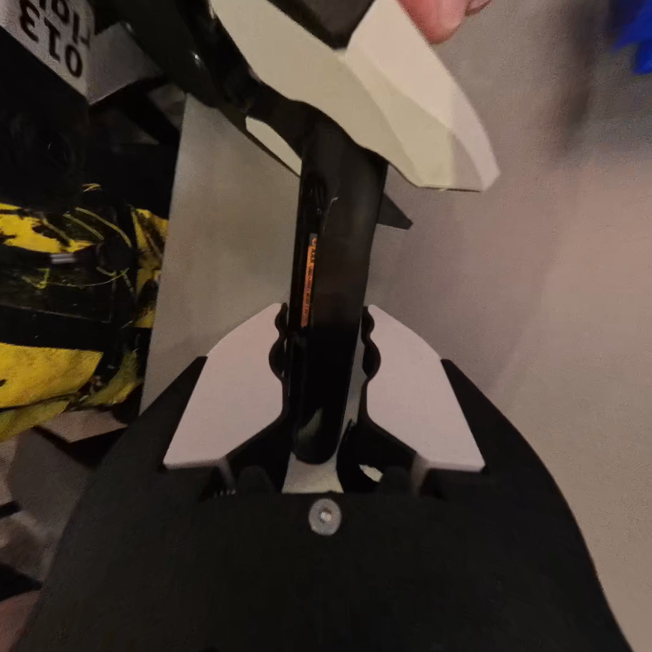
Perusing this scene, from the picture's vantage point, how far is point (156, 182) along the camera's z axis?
34.5 cm

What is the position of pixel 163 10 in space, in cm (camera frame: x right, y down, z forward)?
(-4.9, -9.5, 8.2)

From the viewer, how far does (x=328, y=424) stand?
0.125m

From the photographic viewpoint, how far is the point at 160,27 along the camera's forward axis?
9.3cm

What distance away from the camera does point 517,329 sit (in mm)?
166

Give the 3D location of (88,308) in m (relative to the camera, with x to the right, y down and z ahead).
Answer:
(-0.225, -0.017, 0.260)

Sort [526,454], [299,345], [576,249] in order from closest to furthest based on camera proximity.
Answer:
[526,454] < [299,345] < [576,249]

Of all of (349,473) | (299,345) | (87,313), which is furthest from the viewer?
(87,313)

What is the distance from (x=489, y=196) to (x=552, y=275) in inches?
2.47

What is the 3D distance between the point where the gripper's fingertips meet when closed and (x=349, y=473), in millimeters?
129

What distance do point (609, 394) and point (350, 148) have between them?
0.183 m

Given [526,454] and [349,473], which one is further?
[349,473]

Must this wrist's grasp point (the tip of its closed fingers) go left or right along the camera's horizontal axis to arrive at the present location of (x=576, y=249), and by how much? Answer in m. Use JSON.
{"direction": "right", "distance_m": 0.144}

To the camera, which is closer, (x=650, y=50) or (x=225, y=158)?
(x=650, y=50)

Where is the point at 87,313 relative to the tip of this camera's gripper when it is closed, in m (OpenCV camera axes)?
(-0.226, -0.003, 0.115)

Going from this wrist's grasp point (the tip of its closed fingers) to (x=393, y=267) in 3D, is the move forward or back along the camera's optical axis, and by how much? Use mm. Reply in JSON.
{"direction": "forward", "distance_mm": 54}

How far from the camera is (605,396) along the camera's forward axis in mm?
148

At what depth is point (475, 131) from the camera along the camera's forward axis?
0.074 metres

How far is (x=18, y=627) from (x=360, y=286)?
21.58 inches

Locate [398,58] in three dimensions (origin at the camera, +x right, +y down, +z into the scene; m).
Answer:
(0.017, -0.062, 0.063)

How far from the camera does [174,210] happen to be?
0.293m

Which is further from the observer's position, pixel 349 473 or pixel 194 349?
pixel 194 349

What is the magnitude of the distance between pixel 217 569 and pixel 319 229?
95mm

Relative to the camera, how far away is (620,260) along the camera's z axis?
15.0 cm

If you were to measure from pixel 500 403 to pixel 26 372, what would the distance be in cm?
36.6

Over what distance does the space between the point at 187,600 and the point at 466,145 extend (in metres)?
0.112

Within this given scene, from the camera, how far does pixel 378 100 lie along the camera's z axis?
0.221 feet
